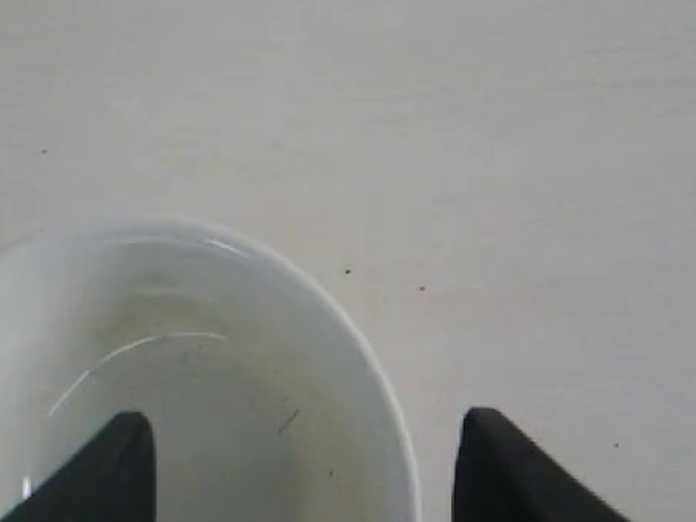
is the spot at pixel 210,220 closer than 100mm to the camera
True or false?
False.

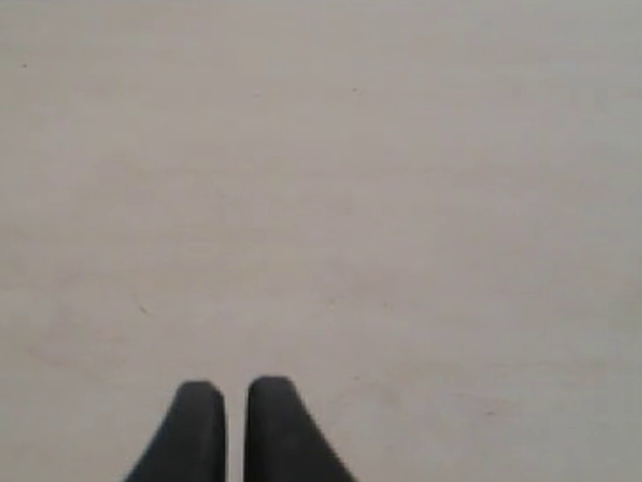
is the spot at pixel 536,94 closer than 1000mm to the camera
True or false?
True.

